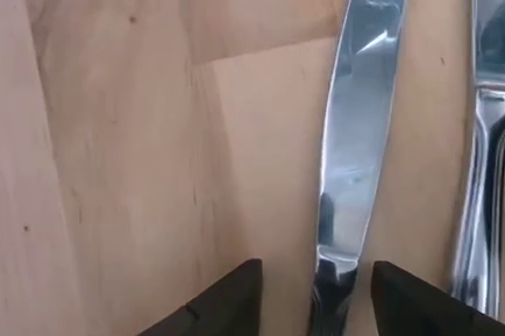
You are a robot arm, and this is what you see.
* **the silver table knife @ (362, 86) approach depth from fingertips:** 21mm
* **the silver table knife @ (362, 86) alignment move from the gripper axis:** Right: 11mm and up: 51mm
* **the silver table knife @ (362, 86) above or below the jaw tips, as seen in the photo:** Above
